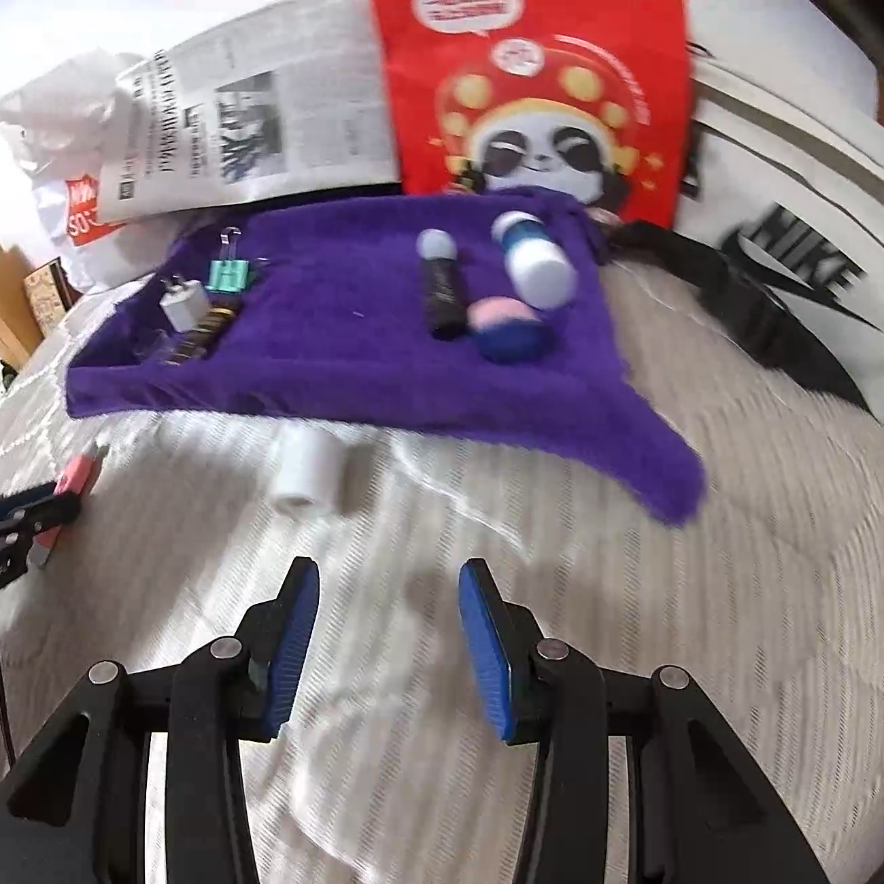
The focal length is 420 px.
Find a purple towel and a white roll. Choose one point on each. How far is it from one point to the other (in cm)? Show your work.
Purple towel: pixel (329, 336), depth ~ 24.1 cm
White roll: pixel (306, 486), depth ~ 15.7 cm
Gap in the image plane ~ 8.5 cm
Depth gap = 24.1 - 15.7 = 8.4 cm
Straight-line distance = sqrt(gap in the image plane**2 + depth gap**2) = sqrt(8.5**2 + 8.4**2) = 12.0 cm
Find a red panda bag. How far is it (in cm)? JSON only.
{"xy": [495, 111], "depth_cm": 21.8}
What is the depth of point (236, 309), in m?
0.273
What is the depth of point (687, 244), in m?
0.228
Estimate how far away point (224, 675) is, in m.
0.067
